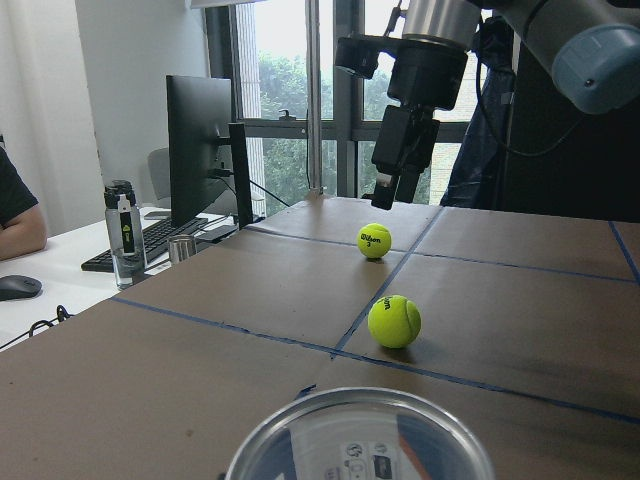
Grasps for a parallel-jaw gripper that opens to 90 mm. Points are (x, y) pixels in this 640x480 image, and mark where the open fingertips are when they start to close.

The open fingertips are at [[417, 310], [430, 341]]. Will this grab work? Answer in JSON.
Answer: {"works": false, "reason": "slips"}

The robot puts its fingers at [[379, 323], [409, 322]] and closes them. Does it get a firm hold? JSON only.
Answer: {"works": false, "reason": "too_narrow"}

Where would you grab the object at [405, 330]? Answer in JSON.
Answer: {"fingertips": [[362, 319], [425, 326]]}

